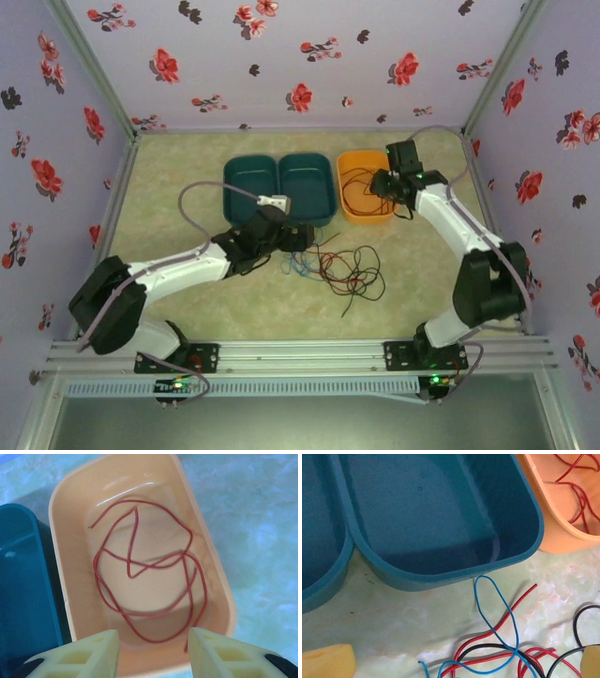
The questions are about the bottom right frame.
**Question:** If the end effector travels 100 mm straight along where it's pointed, does it stop short of the teal tub @ column 453, row 574?
Options: Yes | No
**Answer:** No

**Question:** Measure the sideways offset of the teal tub @ column 453, row 574 from the jaws. Answer in mm.
**Answer:** 10 mm left

